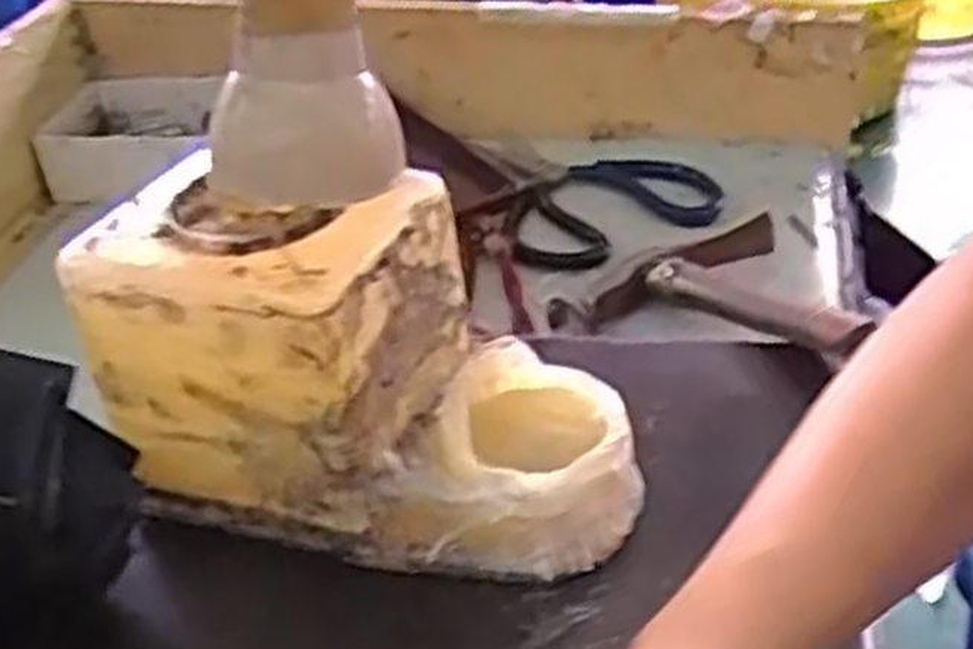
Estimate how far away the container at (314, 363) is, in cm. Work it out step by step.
Opposite edges: (84, 352), (624, 401)
Physical size ≈ 21.2 cm
Size in pixels = sqrt((624 - 84)^2 + (401 - 352)^2) = 542 px
Focal length ≈ 1180 px
Depth = focal length * physical size / size in pixels = 1180 * 21.2 / 542 = 46.2 cm
